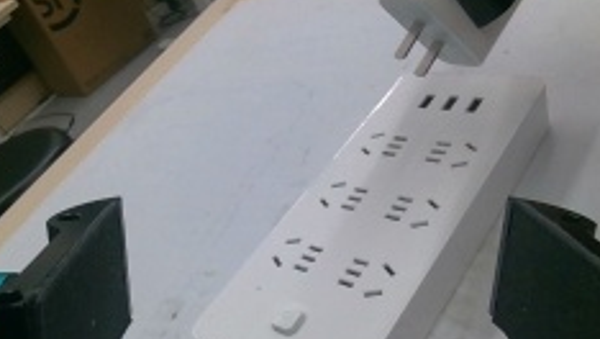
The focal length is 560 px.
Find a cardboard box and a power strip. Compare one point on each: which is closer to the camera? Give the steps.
Cardboard box: pixel (83, 29), depth ≈ 244.2 cm
Power strip: pixel (311, 330), depth ≈ 23.0 cm
Depths: 23.0 < 244.2
Answer: power strip
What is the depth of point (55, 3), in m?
2.32
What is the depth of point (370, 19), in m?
0.49
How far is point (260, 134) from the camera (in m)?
0.41
